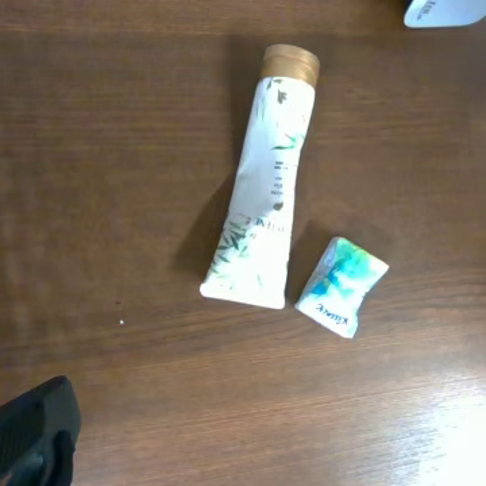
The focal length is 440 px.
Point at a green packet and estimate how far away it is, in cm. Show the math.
Pixel: (351, 270)
Endpoints: (322, 324), (362, 249)
Size in the image = √((362 - 322)² + (324 - 249)²) = 85 px
True size ≈ 7.1 cm
Depth = focal length · true size / size in the image = 440 · 7.1 / 85 = 36.8 cm
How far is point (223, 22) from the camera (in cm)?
38.8
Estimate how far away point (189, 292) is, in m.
0.371
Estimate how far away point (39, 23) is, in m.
0.356
